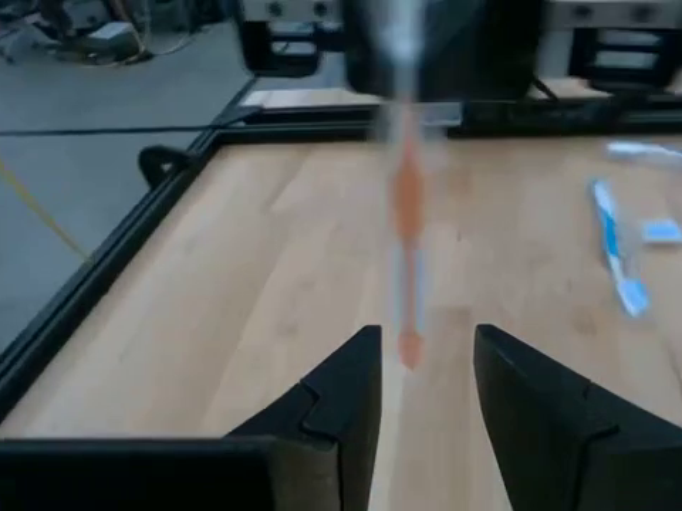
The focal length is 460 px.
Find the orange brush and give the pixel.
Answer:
(408,229)

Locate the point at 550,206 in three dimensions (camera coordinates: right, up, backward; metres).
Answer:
(0.211, 0.049, -0.445)

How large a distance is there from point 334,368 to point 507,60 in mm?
136

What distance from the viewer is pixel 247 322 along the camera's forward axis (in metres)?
0.40

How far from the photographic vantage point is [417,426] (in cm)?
30.3

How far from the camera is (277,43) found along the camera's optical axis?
0.697 feet

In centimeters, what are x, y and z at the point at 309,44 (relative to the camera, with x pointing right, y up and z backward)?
(-1.4, 9.5, -21.0)

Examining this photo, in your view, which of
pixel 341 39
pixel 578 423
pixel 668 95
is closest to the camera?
pixel 578 423

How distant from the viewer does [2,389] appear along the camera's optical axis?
37.1 cm

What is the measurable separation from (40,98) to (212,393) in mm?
4023

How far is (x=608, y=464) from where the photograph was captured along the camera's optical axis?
51 millimetres

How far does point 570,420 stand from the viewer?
0.06 m

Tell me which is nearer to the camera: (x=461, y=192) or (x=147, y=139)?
(x=461, y=192)

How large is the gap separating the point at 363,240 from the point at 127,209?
2052mm

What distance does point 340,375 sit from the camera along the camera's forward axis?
0.257 ft

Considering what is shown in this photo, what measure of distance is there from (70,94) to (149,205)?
144.25 inches

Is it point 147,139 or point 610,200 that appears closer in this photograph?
point 610,200

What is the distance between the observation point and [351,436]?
6.6 cm
